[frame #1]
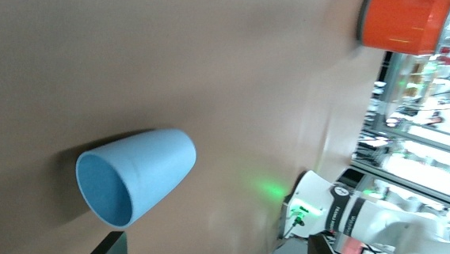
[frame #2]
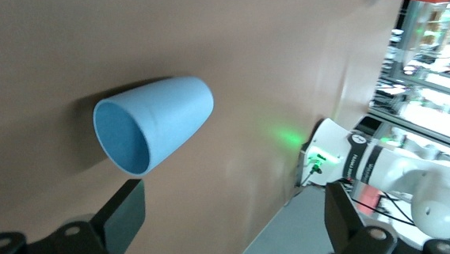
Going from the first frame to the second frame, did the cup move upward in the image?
yes
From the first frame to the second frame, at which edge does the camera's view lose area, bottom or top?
top
